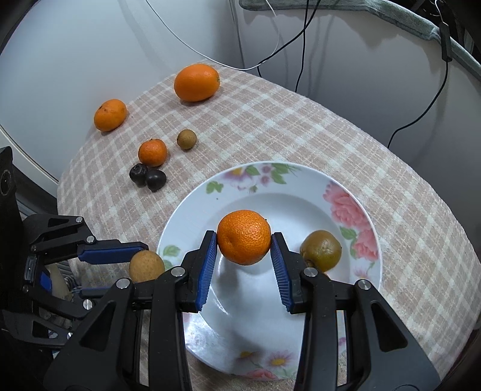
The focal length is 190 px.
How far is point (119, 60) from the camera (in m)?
0.254
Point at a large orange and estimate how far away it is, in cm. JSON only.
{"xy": [197, 82], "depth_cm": 24.2}
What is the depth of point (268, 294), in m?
0.135
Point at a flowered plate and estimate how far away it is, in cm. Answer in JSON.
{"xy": [304, 183], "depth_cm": 15.5}
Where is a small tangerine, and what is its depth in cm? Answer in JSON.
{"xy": [152, 152], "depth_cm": 20.4}
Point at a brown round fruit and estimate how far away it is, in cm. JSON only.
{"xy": [186, 139], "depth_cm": 21.4}
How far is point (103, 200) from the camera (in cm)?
21.1
